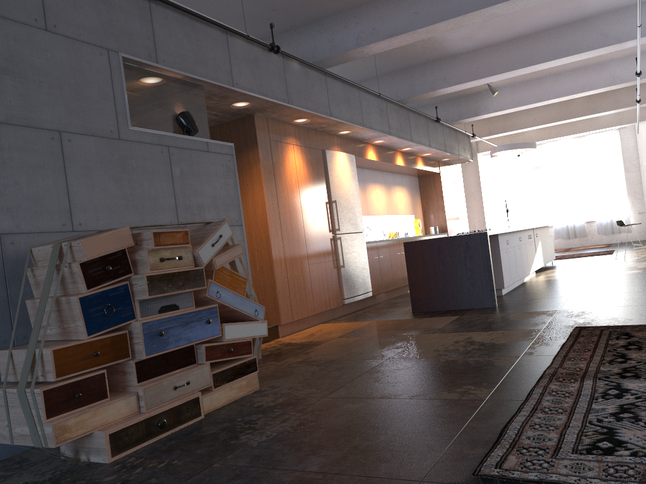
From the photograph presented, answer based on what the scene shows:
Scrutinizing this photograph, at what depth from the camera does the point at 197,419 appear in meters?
3.58

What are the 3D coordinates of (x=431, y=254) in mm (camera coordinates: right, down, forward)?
(1116, 9, 7385)

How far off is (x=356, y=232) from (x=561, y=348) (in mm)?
4790

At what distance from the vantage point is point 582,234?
19.0m

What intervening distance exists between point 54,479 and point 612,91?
1422cm

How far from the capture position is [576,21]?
8492mm

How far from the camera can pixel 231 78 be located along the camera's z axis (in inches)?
220

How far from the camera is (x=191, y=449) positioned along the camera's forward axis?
3026 mm

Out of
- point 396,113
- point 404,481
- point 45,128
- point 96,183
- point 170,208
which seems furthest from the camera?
point 396,113

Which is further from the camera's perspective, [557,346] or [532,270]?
[532,270]

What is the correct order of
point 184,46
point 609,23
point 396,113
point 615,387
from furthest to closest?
point 396,113 → point 609,23 → point 184,46 → point 615,387

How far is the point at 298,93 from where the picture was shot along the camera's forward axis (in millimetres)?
6719

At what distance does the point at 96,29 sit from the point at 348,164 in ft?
15.9

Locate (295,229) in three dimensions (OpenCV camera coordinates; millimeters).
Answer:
(-664, -318, 7236)

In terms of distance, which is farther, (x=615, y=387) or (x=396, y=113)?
(x=396, y=113)

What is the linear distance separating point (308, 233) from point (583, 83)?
7123mm

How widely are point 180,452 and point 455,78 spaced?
8.05 metres

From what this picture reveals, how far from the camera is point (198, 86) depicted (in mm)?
5308

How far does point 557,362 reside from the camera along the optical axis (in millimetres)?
3807

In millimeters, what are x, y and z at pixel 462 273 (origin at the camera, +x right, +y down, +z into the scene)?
(1489, 254, 7211)

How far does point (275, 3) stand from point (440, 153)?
5.95 metres

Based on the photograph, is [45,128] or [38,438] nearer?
[38,438]

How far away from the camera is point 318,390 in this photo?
3965 millimetres
